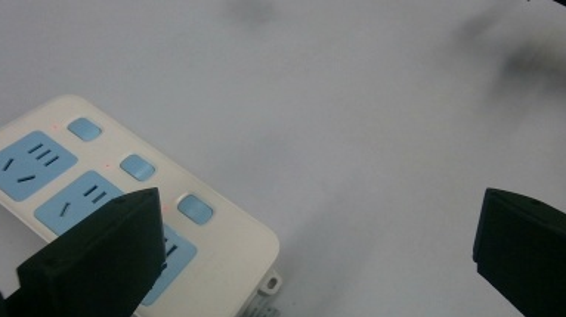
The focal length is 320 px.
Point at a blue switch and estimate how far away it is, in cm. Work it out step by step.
Pixel: (192, 207)
Opposite edges: (182, 199), (208, 218)
Size in pixels = sqrt((208 - 182)^2 + (218 - 199)^2) = 32 px
Real size ≈ 1.9 cm
Depth = focal length * real size / size in pixels = 320 * 1.9 / 32 = 19.0 cm
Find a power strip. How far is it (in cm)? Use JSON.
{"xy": [64, 158], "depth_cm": 17.3}
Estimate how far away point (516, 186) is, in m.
0.262
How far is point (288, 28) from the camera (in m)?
0.321
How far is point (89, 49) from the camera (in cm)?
26.0
